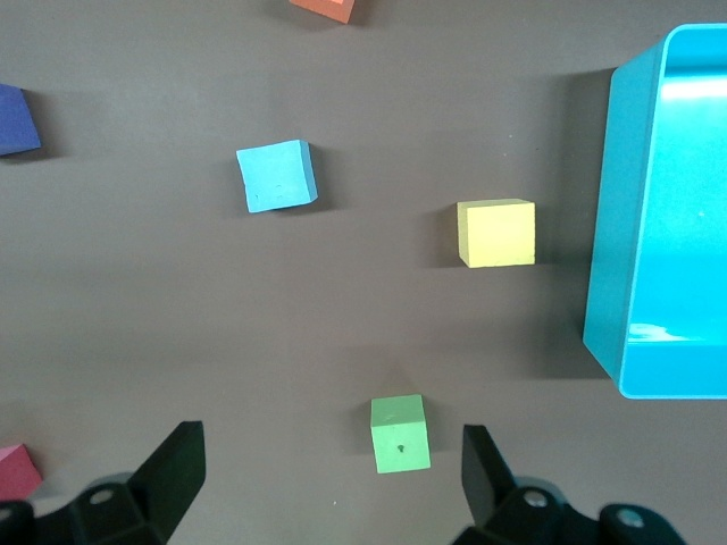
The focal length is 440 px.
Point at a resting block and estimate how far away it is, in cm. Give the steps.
Pixel: (278, 178)
Opposite edges: (271, 144), (283, 206)
Span in pixels = sqrt((283 - 271)^2 + (206 - 144)^2) = 63 px
True span: about 5.9 cm
Depth = focal length * true span / span in pixels = 440 * 5.9 / 63 = 41.2 cm
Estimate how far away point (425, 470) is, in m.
0.56
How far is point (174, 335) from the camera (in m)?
0.53
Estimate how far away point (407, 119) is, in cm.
46.2
